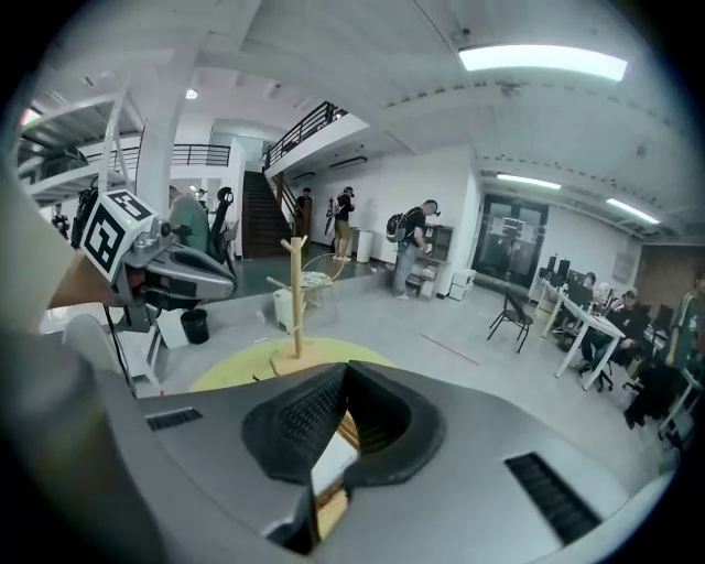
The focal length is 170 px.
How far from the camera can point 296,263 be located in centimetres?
36.1

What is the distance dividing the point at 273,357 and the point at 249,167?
29.690 feet

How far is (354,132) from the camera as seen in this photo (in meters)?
2.26

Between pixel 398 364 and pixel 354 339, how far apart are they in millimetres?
525

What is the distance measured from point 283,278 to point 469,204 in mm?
3499

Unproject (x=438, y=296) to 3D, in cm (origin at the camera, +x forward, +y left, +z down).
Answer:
(300.7, -171.7, 35.9)

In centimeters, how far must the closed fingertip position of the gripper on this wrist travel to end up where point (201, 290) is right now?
17.3

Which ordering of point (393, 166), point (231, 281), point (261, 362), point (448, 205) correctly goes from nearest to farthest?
point (231, 281)
point (261, 362)
point (448, 205)
point (393, 166)

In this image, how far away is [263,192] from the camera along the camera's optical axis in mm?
4816

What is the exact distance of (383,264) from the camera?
3722 mm

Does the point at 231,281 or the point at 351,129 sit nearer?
the point at 231,281

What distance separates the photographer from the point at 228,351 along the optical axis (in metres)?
1.25

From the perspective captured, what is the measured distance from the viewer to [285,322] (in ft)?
5.36

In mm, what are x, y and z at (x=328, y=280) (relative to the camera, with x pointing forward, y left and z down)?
(1851, 246, 21)

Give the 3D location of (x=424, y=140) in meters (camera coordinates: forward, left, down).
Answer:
(2.438, -1.387, -2.592)

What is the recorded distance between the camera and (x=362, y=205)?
395.9cm

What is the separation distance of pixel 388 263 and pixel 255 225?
11.303 feet

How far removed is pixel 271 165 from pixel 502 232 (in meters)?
7.79

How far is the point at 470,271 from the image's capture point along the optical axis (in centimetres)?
317.5

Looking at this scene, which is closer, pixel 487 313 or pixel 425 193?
pixel 487 313

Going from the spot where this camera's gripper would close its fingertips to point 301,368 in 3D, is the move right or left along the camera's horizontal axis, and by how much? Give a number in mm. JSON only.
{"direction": "left", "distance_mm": 127}

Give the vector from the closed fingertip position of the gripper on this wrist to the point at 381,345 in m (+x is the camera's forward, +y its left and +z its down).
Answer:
(1.553, -0.332, 0.650)

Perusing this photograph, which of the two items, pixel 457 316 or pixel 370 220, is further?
pixel 370 220

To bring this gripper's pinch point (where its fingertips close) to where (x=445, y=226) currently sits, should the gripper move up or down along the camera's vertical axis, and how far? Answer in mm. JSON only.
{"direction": "up", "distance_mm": 974}

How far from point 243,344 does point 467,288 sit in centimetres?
380.8

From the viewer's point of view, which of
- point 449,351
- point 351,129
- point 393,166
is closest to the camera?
point 449,351

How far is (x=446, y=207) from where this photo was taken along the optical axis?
8.576 feet
